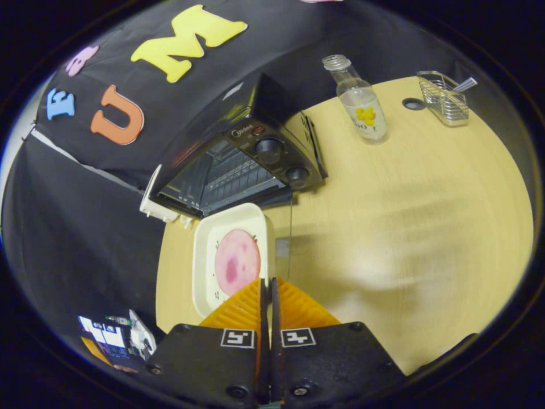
the spot at pixel (406, 251) range from camera = 19.5 cm
real distance the spot at pixel (406, 251) to the spot at pixel (160, 242) = 126.1 cm
the spot at pixel (394, 119) distance to camera = 27.8 cm
3D distance between the spot at pixel (365, 304) and the spot at pixel (394, 119) = 39.3 cm
range to the spot at pixel (389, 229) = 22.5 cm
the spot at pixel (275, 195) z distance from camera = 35.2 cm
measured distance the spot at pixel (260, 103) to the spot at pixel (389, 229) = 26.8 cm
the spot at pixel (365, 304) depth from viewpoint = 19.6 cm
